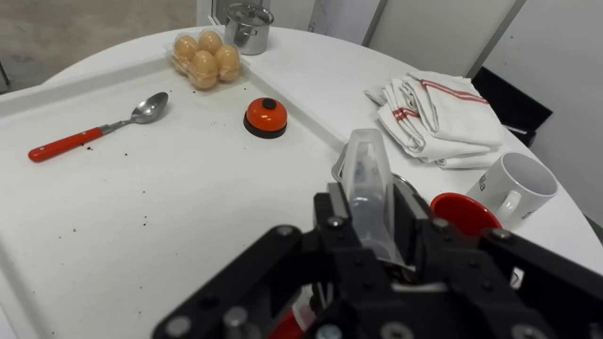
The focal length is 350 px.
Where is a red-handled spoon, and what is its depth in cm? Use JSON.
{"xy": [148, 108], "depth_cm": 50.2}
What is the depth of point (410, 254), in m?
0.135
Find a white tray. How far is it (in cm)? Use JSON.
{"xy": [188, 188], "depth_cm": 45.2}
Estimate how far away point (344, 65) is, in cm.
76.3
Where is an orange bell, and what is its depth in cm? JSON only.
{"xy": [267, 117], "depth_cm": 52.3}
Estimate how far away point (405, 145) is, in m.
0.571
